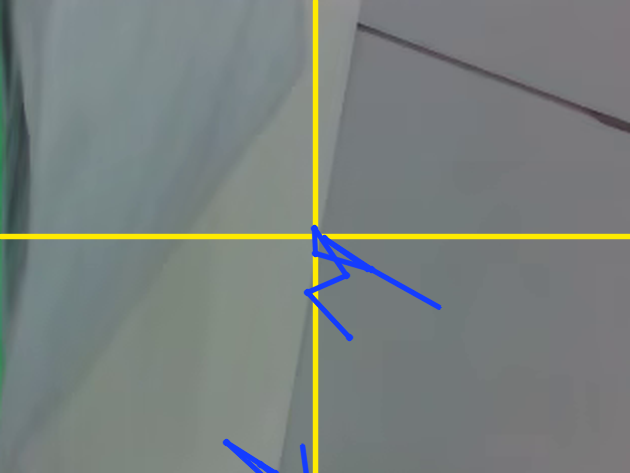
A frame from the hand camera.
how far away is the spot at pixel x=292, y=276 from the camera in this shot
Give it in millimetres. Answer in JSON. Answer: {"result_mm": 624}
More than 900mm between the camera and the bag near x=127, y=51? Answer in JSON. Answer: {"result": false}
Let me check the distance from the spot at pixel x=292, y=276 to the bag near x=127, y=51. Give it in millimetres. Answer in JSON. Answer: {"result_mm": 272}
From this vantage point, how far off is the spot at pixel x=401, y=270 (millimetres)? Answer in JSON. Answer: {"result_mm": 631}
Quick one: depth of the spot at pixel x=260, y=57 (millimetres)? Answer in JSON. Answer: {"result_mm": 472}
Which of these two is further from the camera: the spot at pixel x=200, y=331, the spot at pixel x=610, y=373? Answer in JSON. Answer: {"result": "spot at pixel x=610, y=373"}
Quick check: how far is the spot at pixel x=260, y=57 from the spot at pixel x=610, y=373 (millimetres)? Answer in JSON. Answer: {"result_mm": 253}
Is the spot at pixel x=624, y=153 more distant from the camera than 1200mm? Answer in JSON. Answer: {"result": false}
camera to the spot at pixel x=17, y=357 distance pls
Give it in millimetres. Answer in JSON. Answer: {"result_mm": 359}
